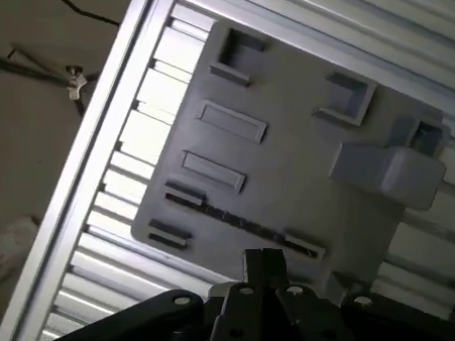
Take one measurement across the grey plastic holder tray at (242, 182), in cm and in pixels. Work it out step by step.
Real span ≈ 21.4 cm
Edges: (173, 126), (399, 219)
Span in pixels = √((399 − 173)² + (219 − 126)²) = 244 px
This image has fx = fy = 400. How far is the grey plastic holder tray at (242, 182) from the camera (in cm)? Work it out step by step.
Depth = focal length × real span / span in pixels = 400 × 21.4 / 244 = 35.1 cm
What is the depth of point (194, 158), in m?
0.34
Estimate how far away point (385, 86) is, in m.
0.34
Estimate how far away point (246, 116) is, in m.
0.33
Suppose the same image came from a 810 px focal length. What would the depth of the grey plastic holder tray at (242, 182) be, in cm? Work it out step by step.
Depth = focal length × real span / span in pixels = 810 × 21.4 / 244 = 71.0 cm
